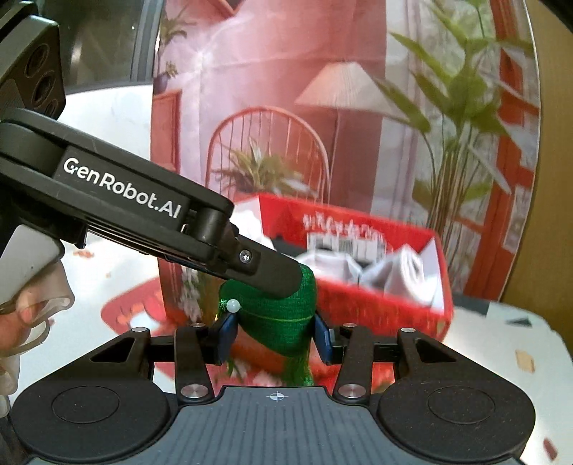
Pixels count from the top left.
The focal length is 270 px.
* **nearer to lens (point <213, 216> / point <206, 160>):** Point <213, 216>.
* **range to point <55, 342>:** 248mm.
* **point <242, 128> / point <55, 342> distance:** 703mm.
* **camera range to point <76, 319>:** 300mm.
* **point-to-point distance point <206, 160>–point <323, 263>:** 677mm.
